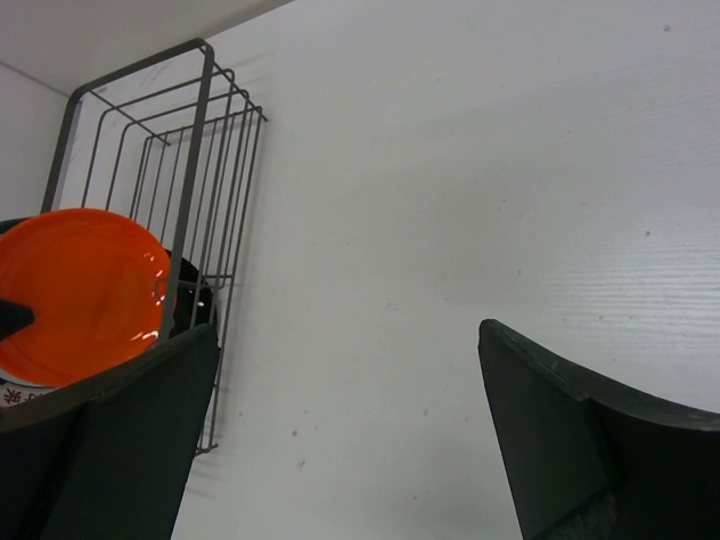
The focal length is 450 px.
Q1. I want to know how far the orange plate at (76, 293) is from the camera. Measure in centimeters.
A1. Approx. 38.0 centimeters

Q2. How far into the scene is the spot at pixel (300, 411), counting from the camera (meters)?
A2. Approx. 0.405 meters

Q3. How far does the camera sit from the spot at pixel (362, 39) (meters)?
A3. Approx. 0.469 meters

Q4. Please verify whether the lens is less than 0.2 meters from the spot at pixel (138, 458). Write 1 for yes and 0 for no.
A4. 1

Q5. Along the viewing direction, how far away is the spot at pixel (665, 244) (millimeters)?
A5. Approx. 290 millimeters

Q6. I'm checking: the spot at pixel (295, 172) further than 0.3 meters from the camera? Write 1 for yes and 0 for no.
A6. 1

